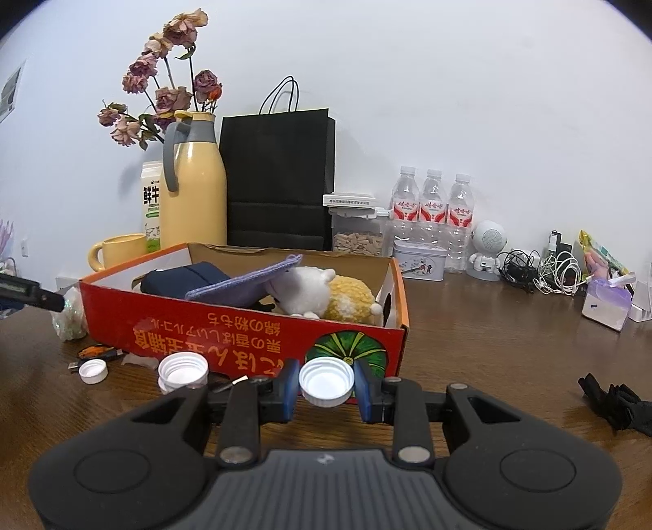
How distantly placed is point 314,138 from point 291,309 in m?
0.42

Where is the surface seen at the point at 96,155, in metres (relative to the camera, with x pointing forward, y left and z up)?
(0.752, 0.814, 0.491)

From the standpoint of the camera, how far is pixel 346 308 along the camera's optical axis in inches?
12.98

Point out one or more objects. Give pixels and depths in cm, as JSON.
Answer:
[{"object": "white robot-shaped speaker", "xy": [487, 248], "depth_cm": 60.8}, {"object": "larger cap", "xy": [183, 369], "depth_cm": 21.2}, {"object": "purple cloth", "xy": [244, 281], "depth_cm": 24.3}, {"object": "small tin", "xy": [417, 261], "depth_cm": 57.0}, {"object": "red-orange cardboard box", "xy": [228, 326], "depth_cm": 21.9}, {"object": "dark USB stick", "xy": [95, 352], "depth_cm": 24.0}]

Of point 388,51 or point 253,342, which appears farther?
point 388,51

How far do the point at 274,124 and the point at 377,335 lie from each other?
0.55 m

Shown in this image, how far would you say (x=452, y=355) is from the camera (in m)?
0.31

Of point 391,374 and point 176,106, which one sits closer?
point 391,374

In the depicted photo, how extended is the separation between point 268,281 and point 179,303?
0.280ft

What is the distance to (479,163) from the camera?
1.985 feet

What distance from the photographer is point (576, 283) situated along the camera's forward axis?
541 mm

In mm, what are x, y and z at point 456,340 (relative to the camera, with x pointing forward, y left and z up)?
(340, -156, -55)

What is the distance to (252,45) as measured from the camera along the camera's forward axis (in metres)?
0.58

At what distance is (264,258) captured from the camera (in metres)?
0.44

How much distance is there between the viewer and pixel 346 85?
23.51 inches

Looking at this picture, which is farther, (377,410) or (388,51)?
(388,51)

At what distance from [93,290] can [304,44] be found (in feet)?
2.40

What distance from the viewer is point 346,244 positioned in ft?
1.94
